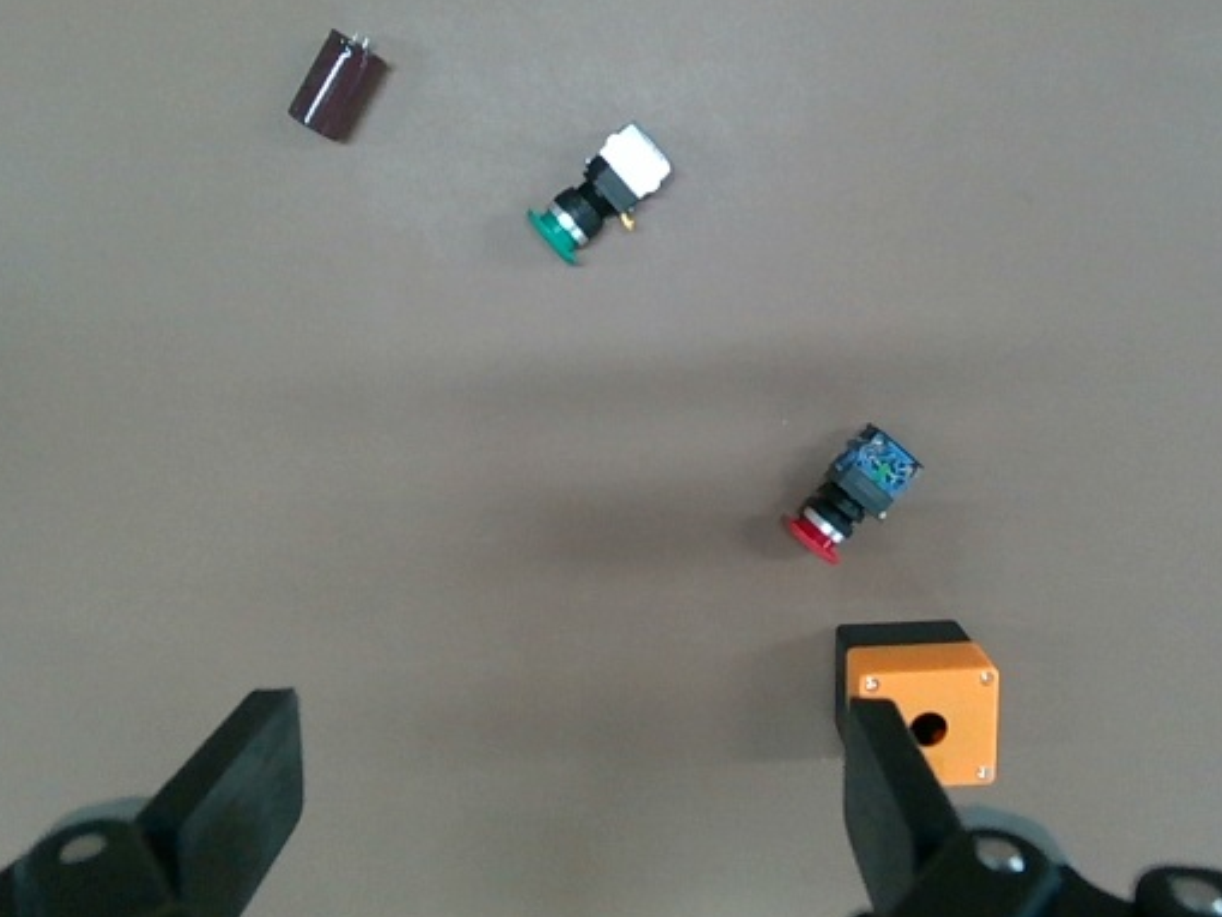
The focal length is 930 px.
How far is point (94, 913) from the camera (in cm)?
9.7
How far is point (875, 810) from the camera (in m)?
0.130
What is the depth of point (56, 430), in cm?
54.3
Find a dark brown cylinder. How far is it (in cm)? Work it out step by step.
Location: (339, 87)
Edge pixels: (314, 132), (363, 41)
Apparent size = √((363 - 314)² + (132 - 41)²) = 103 px
Physical size ≈ 5.4 cm
Depth = focal length × physical size / apparent size = 930 × 5.4 / 103 = 48.8 cm
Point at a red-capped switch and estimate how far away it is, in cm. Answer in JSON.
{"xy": [848, 495], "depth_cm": 53.5}
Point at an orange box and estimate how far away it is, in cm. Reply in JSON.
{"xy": [923, 702], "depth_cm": 51.3}
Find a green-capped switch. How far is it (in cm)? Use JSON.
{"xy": [596, 198], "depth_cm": 49.9}
